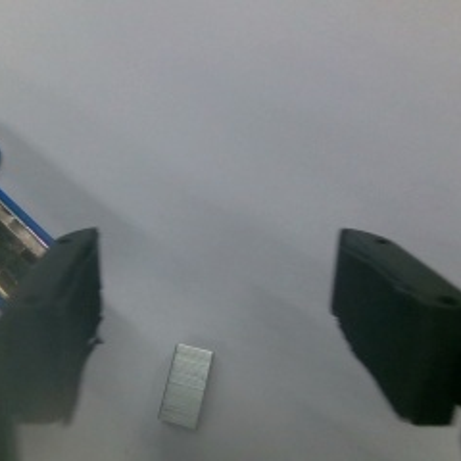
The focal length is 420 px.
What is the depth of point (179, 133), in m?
0.178
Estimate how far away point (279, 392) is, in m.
0.135
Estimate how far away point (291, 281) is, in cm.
14.8
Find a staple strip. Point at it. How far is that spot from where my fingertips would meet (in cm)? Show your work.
Where the fingertips would meet: at (212, 254), depth ≈ 11.2 cm
Staple strip: at (187, 383), depth ≈ 13.8 cm
Forward = object depth − fingertip depth = 13.8 − 11.2 = 2.6 cm
Right of the fingertips ≈ -0.6 cm
Down from the fingertips ≈ 4.4 cm
Distance = √(forward² + right² + down²) = √(2.6² + (-0.6)² + 4.4²) = 5.1 cm
